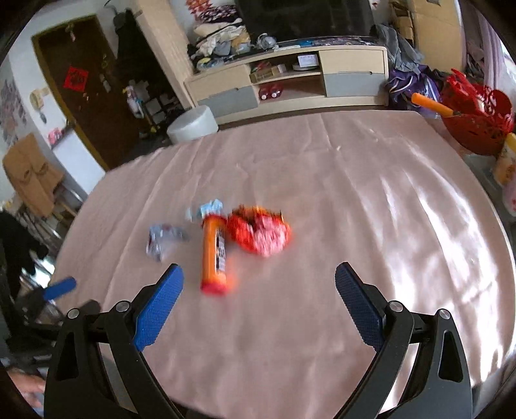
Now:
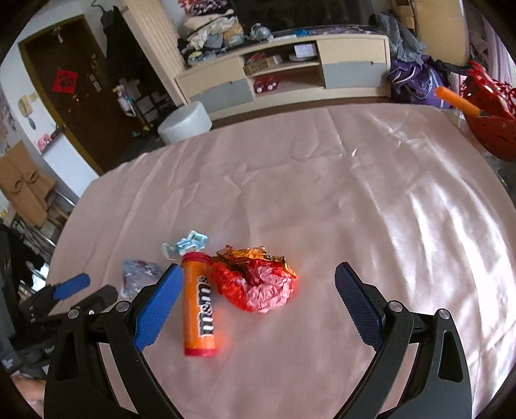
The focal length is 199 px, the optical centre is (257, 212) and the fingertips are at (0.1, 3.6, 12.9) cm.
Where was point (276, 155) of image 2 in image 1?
[277, 150]
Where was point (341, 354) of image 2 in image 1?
[325, 288]
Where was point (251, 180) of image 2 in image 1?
[257, 167]
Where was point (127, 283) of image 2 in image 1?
[151, 244]
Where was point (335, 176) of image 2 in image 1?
[322, 164]
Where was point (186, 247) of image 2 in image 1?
[207, 209]
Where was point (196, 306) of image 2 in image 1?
[214, 250]
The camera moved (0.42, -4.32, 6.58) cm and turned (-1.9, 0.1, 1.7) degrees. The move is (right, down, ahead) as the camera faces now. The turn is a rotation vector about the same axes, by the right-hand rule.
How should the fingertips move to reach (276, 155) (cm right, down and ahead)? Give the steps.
In image 1: (277, 150)
Lens distortion: too large to triangulate
Depth ≈ 27.3 cm
Right of the camera ≈ 2.7 cm
Down from the camera ≈ -8.0 cm
Offset = (right, down, depth) − fingertips = (2.7, -8.0, 27.3) − (0.1, 3.6, 12.9) = (2.6, -11.6, 14.4) cm
Between the fingers? no
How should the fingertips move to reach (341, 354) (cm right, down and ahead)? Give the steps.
In image 1: (325, 288)
Lens distortion: too large to triangulate
Depth ≈ 11.4 cm
Right of the camera ≈ 6.5 cm
Down from the camera ≈ 10.9 cm
Offset = (right, down, depth) − fingertips = (6.5, 10.9, 11.4) − (0.1, 3.6, 12.9) = (6.4, 7.3, -1.5) cm
Between the fingers? no
